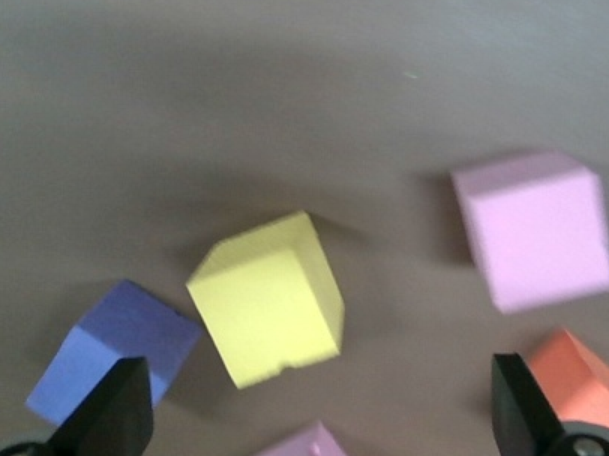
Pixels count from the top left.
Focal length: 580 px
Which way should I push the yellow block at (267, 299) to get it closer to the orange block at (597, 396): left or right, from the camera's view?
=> Right
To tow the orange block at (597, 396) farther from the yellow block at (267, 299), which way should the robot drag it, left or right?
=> Right
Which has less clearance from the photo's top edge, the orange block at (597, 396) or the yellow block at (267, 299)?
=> The yellow block
